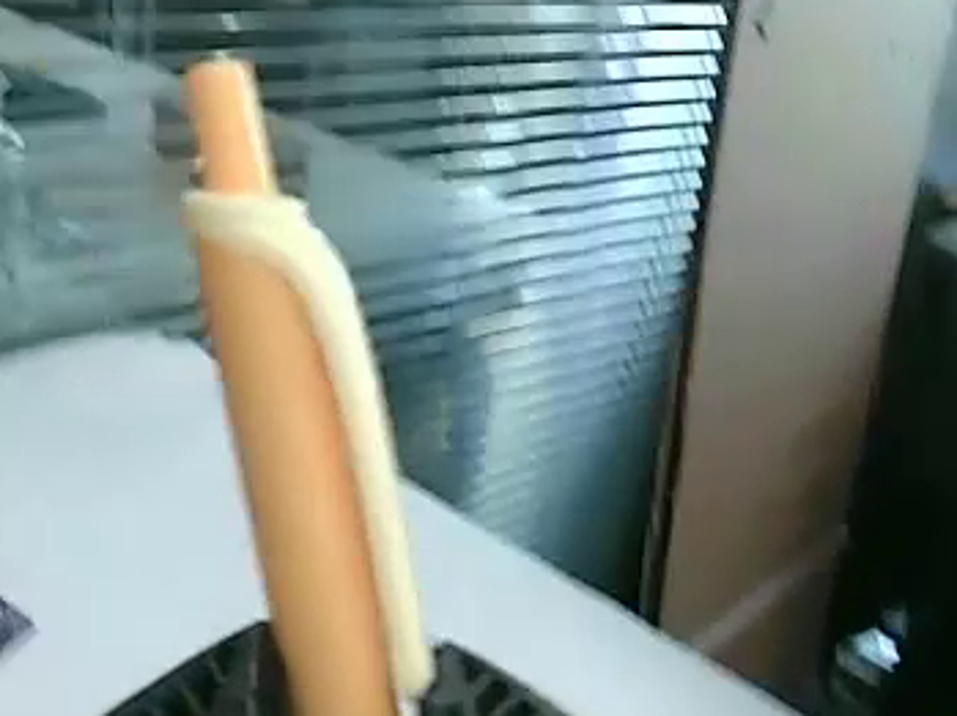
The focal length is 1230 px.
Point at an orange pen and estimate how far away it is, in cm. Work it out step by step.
Pixel: (283, 319)
Endpoints: (268, 608), (408, 579)
Span in the image = sqrt((408 - 268)^2 + (608 - 579)^2) = 143 px
Physical span ≈ 1.5 cm
Distance = focal length * physical span / span in the image = 1230 * 1.5 / 143 = 12.9 cm
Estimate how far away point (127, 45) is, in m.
0.723
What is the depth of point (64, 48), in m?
0.694
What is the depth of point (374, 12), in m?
0.840
